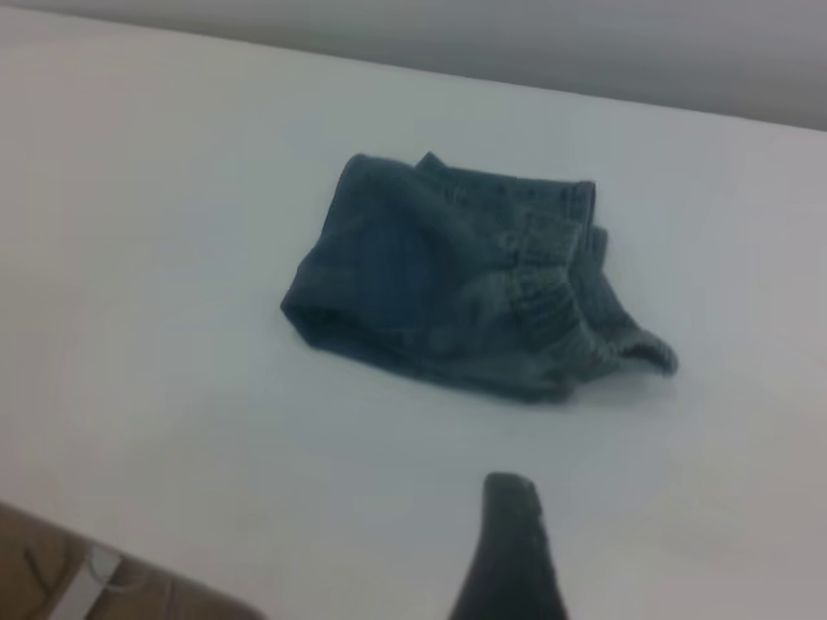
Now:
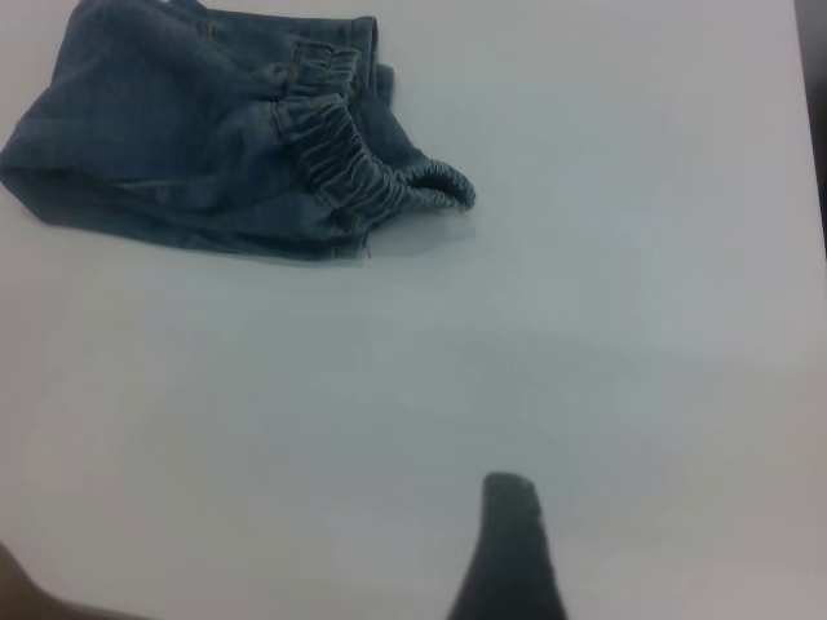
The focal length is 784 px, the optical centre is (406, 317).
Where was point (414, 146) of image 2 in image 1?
[623, 310]
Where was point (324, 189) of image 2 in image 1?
[545, 352]
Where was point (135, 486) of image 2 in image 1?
[369, 589]
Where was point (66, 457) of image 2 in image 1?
[318, 555]
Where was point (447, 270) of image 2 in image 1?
[647, 428]
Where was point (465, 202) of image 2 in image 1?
[669, 369]
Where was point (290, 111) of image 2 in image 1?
[521, 283]
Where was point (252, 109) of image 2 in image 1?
[490, 278]
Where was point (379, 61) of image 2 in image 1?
[595, 223]
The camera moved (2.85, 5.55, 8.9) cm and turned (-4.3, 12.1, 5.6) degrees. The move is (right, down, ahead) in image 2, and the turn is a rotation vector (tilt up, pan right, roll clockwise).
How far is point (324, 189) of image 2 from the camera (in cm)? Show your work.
Match in image 1: (545, 352)
Lens distortion: small
With the camera's turn undone = (545, 352) rotated by (4.3, -12.1, -5.6) degrees = (378, 287)
Parallax in y = 287 − 189 = 98 px
Pixels from centre = 287 − 317 = -30 px
Depth = (focal length × move down − pixels from centre × move ahead) ÷ parallax = (784 × 5.55 − (-30) × 8.9) ÷ 98 = (4351.2 − (-267)) ÷ 98 = 4618.2 ÷ 98 = 47.1 cm
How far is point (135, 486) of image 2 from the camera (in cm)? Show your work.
Match in image 1: (369, 589)
Lens distortion: small
With the camera's turn undone = (369, 589) rotated by (4.3, -12.1, -5.6) degrees = (226, 542)
Parallax in x = 226 − 135 = 91 px
Pixels from centre = 226 − 406 = -180 px
Depth = (focal length × move right − pixels from centre × move ahead) ÷ parallax = (784 × 2.85 − (-180) × 8.9) ÷ 91 = (2234.4 − (-1602)) ÷ 91 = 3836.4 ÷ 91 = 42.2 cm
